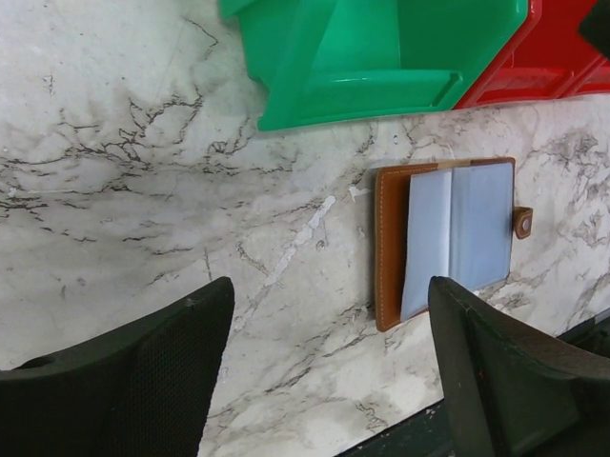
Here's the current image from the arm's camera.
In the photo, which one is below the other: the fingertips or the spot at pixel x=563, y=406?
the spot at pixel x=563, y=406
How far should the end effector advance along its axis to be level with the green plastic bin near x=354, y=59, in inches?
~5.5 inches
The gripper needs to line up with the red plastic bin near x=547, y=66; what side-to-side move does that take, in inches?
right by 5.8 inches
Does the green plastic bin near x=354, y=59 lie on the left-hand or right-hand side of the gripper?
right
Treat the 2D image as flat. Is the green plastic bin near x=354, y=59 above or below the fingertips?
above
